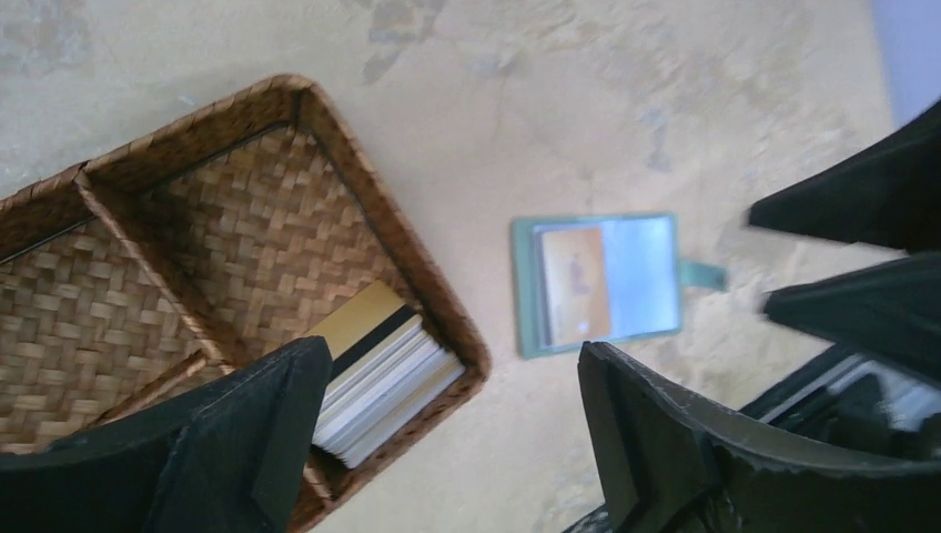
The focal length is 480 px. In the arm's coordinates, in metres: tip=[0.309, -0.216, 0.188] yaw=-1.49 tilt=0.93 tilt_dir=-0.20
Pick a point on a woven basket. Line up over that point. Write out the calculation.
Woven basket: at (191, 247)
Where the gripper would land: (375, 318)
Error right in the image ~ -0.104 m
Error up in the image ~ 0.042 m
Image right, in the arm's axes = (cos(yaw), sin(yaw)) = (cos(-1.49), sin(-1.49)) = (0.081, -0.997)
Image up, in the arm's axes = (-sin(yaw), cos(yaw)) = (0.997, 0.081)
Move = error right * image right + error up * image up = -0.104 * (0.081, -0.997) + 0.042 * (0.997, 0.081) = (0.033, 0.107) m
Goal = tip + move = (0.309, -0.216) + (0.033, 0.107) = (0.342, -0.109) m
Distance to move = sqrt(0.033**2 + 0.107**2) = 0.112 m
Lined up already (within 0.02 m)? 0.112 >= 0.02, so no
